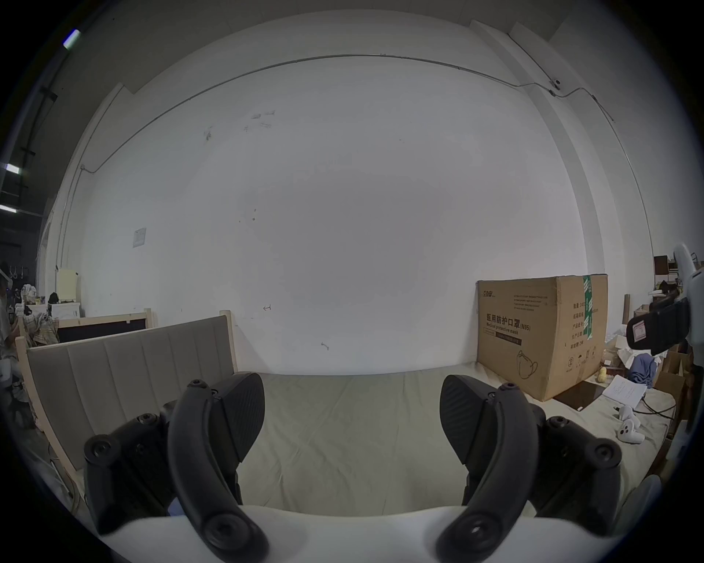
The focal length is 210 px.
How far is the spot at column 294, row 357 from me, looking through this camera? [cm] About 114.5 cm
What's the z-distance of the spot at column 266, row 447 from the camera? [cm] About 47.5 cm
Measure the spot at column 447, row 288 to the spot at column 266, row 447, straight line. [cm] About 116.1 cm
The spot at column 300, row 179 is how far from the camera? [cm] About 117.8 cm
From this vantage point, how far off is the spot at column 481, row 205? [cm] About 114.3 cm
What's the z-distance of the spot at column 454, row 300 from the camera? [cm] About 113.9 cm
Are the camera and the spot at column 447, row 288 separated by more than 66 cm? Answer yes or no. Yes
